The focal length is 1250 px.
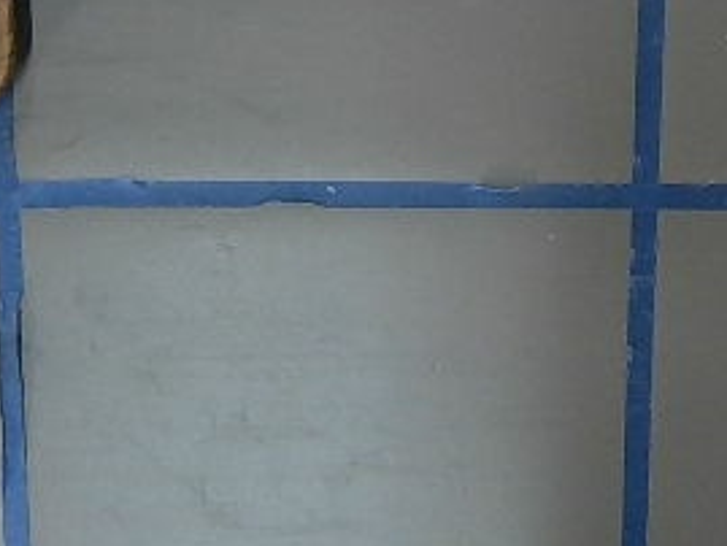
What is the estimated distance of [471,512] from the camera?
483 millimetres

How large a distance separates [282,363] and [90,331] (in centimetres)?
7.5

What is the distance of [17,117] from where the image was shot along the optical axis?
481 millimetres

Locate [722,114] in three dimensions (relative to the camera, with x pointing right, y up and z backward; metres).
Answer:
(0.134, 0.059, -0.460)

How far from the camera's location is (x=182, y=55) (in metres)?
0.473

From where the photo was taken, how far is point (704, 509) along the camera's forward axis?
47.6 cm

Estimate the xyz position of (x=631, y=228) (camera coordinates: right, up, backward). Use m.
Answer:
(0.101, 0.017, -0.467)

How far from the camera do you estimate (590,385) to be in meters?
0.474

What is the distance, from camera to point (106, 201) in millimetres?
481

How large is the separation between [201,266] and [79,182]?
0.055 m

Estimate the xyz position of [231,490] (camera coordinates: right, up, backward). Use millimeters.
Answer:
(-51, -85, -490)

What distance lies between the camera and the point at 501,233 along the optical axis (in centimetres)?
47.1

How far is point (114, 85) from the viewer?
18.76 inches

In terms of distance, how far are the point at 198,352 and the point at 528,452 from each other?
133 mm

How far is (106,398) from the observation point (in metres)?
0.490

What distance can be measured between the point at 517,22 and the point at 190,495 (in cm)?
22.0

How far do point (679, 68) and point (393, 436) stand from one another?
176 millimetres

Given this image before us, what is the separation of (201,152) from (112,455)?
12.3 cm
